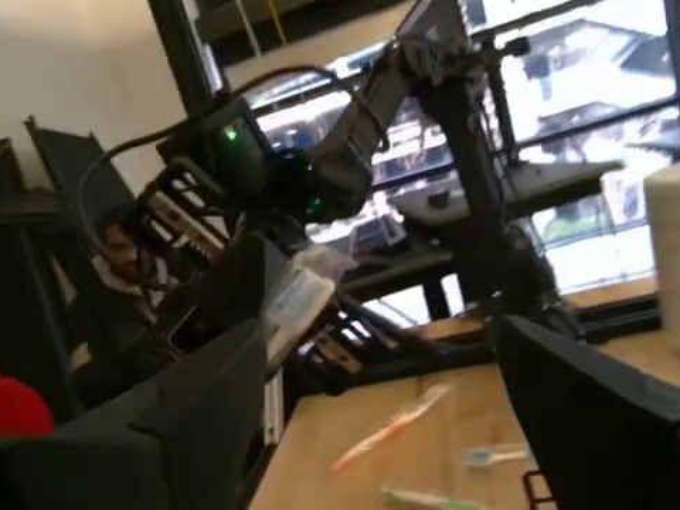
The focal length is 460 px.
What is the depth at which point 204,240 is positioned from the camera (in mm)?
267

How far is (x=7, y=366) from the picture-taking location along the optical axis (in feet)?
8.21

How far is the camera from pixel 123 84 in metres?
3.17

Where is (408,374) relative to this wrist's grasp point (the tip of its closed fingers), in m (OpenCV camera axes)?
(0.090, 0.158, 0.567)

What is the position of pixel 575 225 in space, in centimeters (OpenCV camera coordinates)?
(157.8, -19.4, 303.9)

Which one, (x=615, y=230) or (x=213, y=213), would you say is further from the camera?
(x=615, y=230)

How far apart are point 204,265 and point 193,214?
0.03m

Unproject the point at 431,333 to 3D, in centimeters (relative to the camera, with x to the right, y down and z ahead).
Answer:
(15.6, 13.4, 78.0)

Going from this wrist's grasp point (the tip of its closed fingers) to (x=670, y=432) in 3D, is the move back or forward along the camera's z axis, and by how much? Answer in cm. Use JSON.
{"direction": "back", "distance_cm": 5.1}

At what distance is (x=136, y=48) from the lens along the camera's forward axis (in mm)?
3112

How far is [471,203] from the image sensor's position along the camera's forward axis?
59.5 cm

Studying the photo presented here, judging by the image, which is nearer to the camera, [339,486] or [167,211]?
[167,211]

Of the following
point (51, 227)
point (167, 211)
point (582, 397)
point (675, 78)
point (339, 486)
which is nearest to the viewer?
point (582, 397)

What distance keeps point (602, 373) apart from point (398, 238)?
1054mm

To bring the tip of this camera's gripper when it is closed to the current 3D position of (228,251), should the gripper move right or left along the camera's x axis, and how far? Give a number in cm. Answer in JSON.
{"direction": "left", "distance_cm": 7.5}

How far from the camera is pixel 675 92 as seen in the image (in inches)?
114.68

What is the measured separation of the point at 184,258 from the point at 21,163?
108.44 inches

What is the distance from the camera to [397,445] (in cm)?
53.0

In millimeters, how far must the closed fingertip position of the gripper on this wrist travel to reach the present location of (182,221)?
188

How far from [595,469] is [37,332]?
2904 mm

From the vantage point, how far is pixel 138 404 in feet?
0.21

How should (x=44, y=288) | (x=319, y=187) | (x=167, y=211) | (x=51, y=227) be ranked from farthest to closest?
(x=44, y=288) → (x=51, y=227) → (x=319, y=187) → (x=167, y=211)

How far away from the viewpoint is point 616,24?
9.553 ft

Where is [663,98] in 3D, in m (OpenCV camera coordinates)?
(2.105, -1.018, 2.928)

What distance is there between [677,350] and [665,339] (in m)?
0.05

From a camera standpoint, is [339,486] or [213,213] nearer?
[213,213]

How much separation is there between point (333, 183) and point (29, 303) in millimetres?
2648
